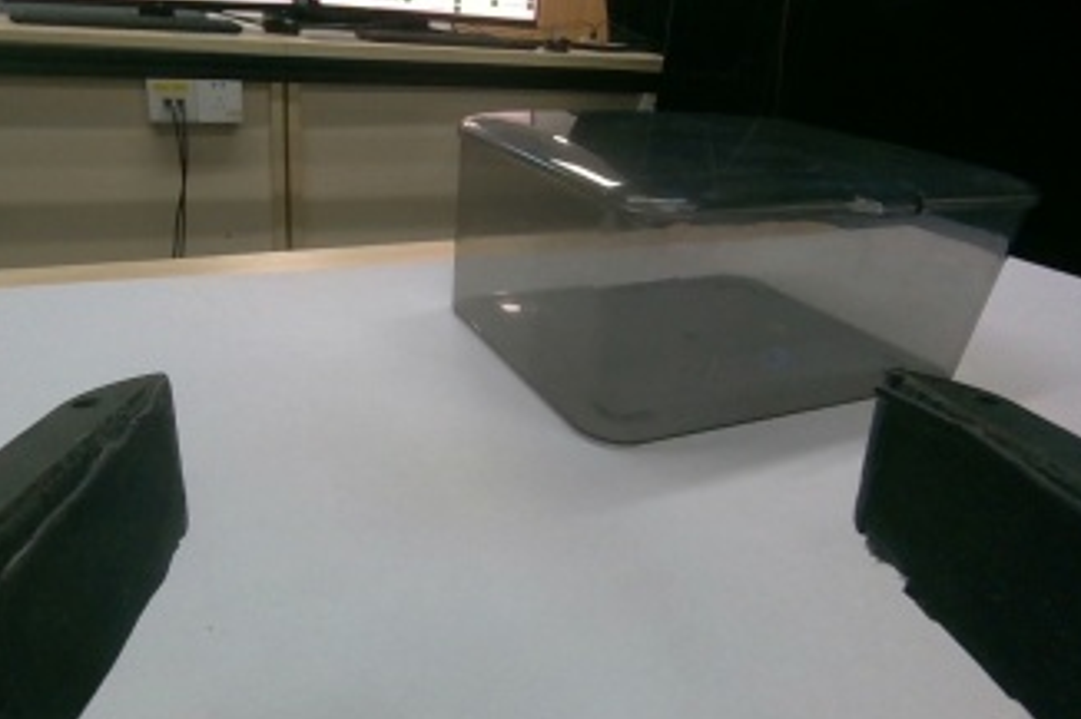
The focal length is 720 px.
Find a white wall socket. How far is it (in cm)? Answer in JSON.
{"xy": [210, 97], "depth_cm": 134.3}
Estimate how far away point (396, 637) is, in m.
0.192
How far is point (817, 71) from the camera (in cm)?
140.8
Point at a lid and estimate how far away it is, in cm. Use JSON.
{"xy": [694, 167], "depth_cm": 28.2}
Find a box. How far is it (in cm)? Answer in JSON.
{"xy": [714, 263], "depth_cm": 25.9}
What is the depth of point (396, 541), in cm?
22.6
